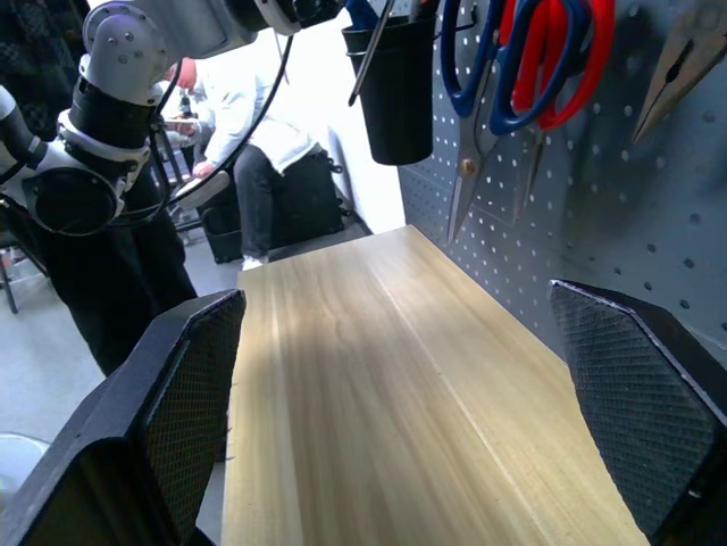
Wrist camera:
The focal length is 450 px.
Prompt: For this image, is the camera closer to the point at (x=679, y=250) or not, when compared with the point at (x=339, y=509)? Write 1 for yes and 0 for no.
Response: 1

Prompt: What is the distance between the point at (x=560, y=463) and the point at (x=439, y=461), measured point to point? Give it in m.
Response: 0.080 meters

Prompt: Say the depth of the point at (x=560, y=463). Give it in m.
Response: 0.294 meters

